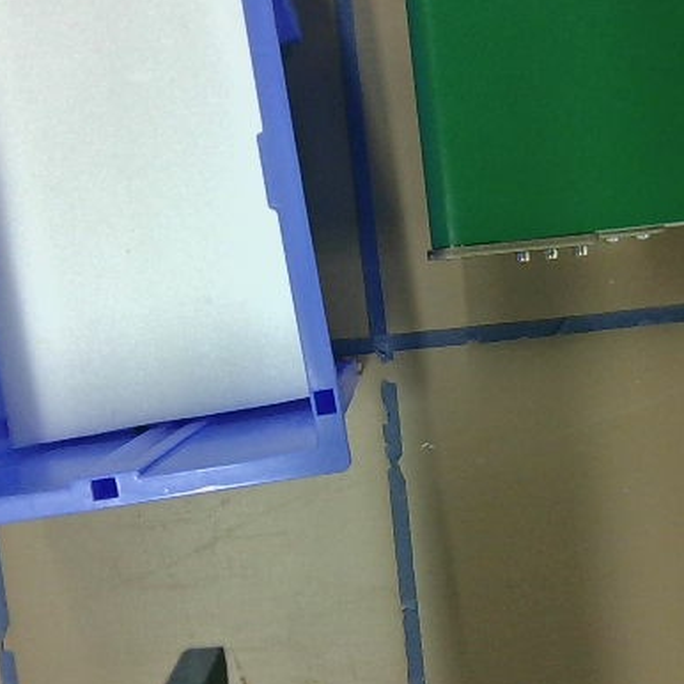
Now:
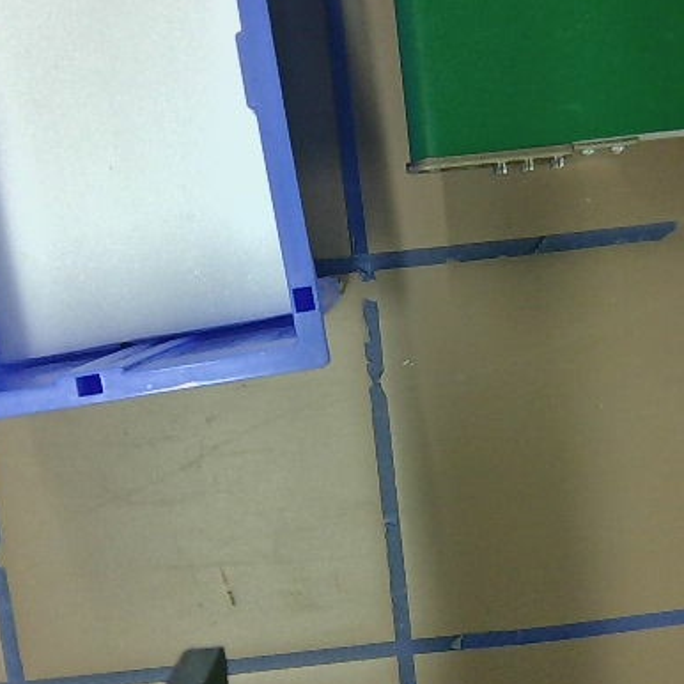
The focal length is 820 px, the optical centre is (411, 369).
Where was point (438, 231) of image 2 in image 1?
[458, 312]
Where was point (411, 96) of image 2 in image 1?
[434, 185]
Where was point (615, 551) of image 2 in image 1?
[640, 639]
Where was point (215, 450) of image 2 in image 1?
[229, 533]
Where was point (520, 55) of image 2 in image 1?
[544, 145]
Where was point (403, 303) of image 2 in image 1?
[422, 385]
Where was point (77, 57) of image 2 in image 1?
[95, 142]
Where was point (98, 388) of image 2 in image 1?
[113, 492]
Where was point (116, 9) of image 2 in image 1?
[135, 94]
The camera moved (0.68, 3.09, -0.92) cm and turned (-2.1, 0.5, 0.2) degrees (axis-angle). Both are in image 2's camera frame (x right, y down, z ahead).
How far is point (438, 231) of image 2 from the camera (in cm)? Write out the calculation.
In image 1: (458, 312)
Lens distortion: small
Corrected for the turn = (458, 312) rotated by (2.1, -0.5, -0.2) degrees = (451, 282)
Disparity in y = 282 - 231 = 51 px
Pixels from centre = 282 - 369 = -87 px
Depth = (focal length · move down - pixels from centre · move ahead) / disparity = (820 · 3.09 - (-87) · (-0.92)) / 51 = (2533.8 - 80.04) / 51 = 2453.76 / 51 = 48.1 cm
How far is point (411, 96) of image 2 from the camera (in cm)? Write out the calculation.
In image 1: (434, 185)
Lens distortion: small
Corrected for the turn = (434, 185) rotated by (2.1, -0.5, -0.2) degrees = (426, 153)
Disparity in y = 153 - 96 = 57 px
Pixels from centre = 153 - 369 = -216 px
Depth = (focal length · move down - pixels from centre · move ahead) / disparity = (820 · 3.09 - (-216) · (-0.92)) / 57 = (2533.8 - 198.72) / 57 = 2335.08 / 57 = 41.0 cm
